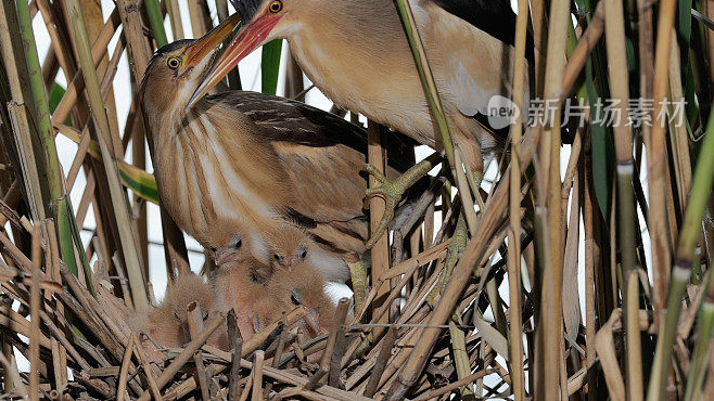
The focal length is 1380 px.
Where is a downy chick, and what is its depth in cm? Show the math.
Pixel: (237, 270)
Edges: (231, 219), (245, 337)
Span in the image = sqrt((245 - 231)**2 + (337 - 219)**2) = 119 px
Physical span ~ 5.0 cm
Distance from the camera = focal length * physical span / span in the image = 1380 * 5.0 / 119 = 58.0 cm
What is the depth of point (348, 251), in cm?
59.9
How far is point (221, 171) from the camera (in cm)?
58.7
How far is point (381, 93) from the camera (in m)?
0.528
